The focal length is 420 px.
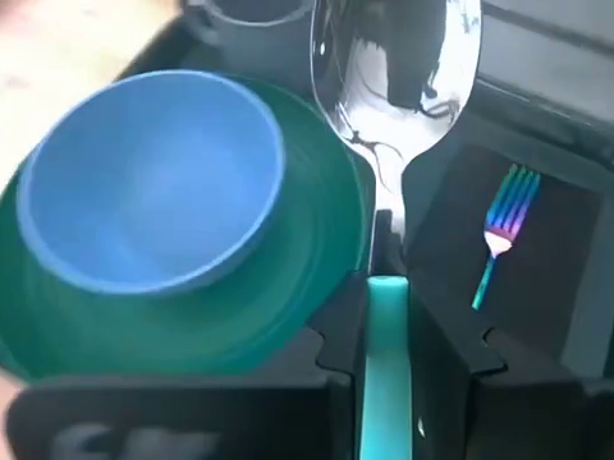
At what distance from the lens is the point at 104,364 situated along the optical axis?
0.271 metres

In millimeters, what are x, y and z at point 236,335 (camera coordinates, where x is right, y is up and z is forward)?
(-46, -69, 278)

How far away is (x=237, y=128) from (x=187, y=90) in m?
0.041

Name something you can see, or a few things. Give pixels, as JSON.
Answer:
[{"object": "teal-handled spoon", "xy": [395, 77]}]

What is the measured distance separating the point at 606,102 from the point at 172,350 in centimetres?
42.0

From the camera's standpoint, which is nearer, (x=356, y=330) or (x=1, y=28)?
(x=356, y=330)

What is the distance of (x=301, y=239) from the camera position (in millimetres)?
303

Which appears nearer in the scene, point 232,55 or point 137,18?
point 232,55

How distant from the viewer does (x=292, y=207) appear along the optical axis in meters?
0.312

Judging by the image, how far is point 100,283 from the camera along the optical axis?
8.53 inches

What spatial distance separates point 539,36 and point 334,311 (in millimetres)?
444

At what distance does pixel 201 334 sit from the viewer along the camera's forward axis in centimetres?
28.0

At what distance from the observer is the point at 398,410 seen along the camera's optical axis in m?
0.091

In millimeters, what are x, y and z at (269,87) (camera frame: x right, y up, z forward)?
(-28, 110, 321)

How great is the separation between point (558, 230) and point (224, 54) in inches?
11.28

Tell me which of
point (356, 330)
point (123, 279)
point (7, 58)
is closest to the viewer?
point (356, 330)

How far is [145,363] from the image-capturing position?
0.895ft

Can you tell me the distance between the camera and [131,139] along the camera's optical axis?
29.6 centimetres
